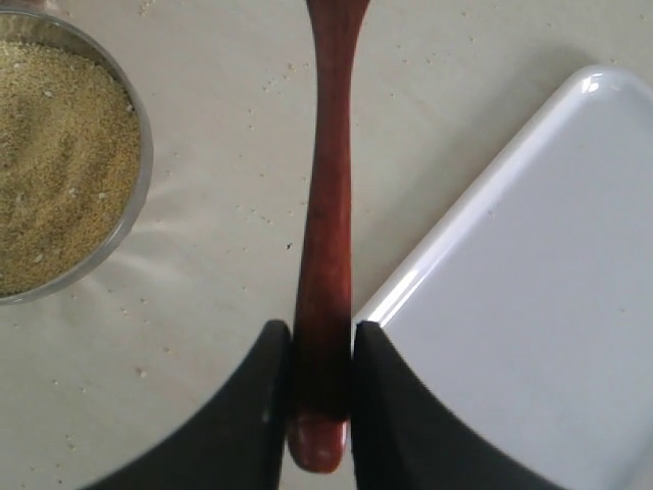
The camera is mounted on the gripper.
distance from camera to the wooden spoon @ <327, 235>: 11 cm
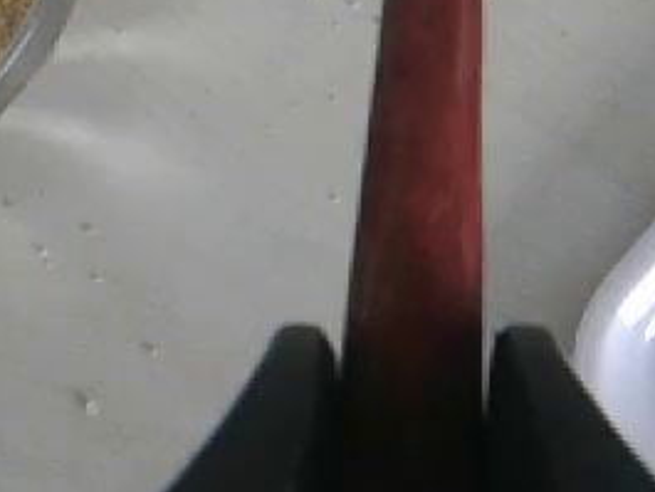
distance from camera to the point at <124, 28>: 28 cm
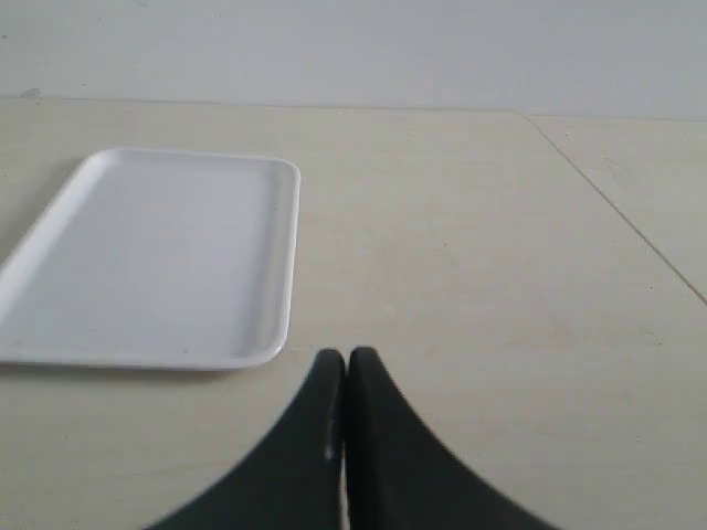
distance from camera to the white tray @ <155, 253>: 42 cm
